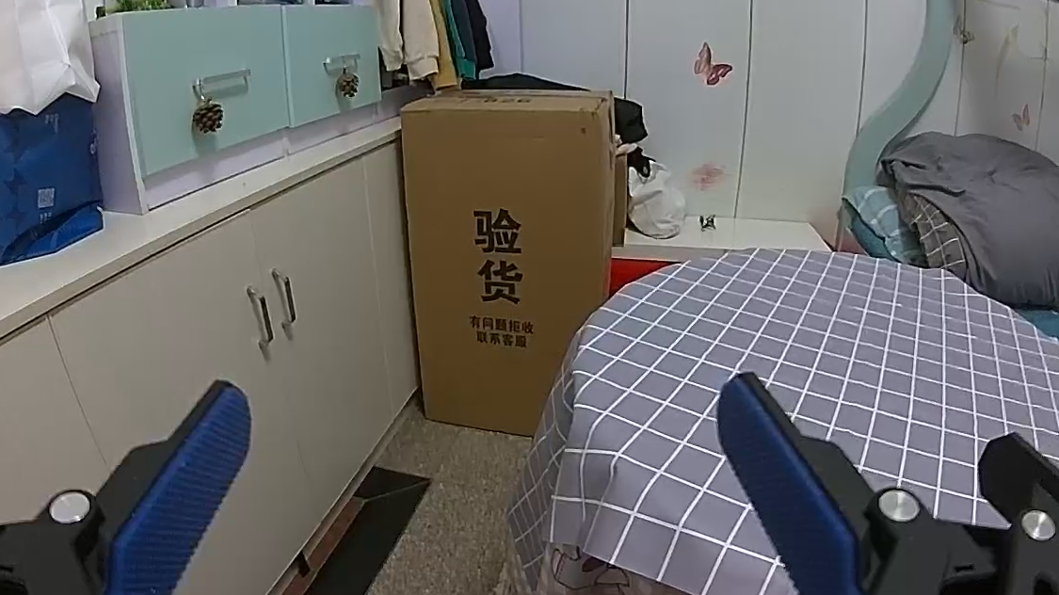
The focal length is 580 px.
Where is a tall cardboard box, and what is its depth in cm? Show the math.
Pixel: (505, 175)
Edge pixels: (411, 265), (609, 260)
Apparent span = sqrt((609 - 411)^2 + (265 - 260)^2) = 198 px
True span ≈ 45.0 cm
Distance = focal length * true span / apparent span = 580 * 45.0 / 198 = 131.8 cm
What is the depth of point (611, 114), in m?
1.346
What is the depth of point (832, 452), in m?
0.079
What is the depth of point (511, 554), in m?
0.689
